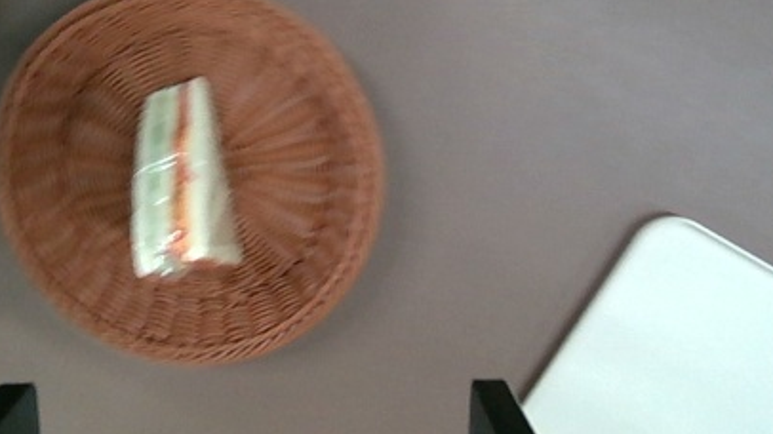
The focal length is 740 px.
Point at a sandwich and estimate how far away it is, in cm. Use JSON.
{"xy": [183, 179], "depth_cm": 51.3}
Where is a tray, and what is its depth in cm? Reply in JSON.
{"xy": [764, 387], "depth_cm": 61.5}
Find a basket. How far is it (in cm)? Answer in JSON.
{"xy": [309, 80], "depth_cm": 56.1}
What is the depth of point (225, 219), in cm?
55.9
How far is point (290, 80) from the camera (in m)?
0.574
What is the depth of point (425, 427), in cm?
63.7
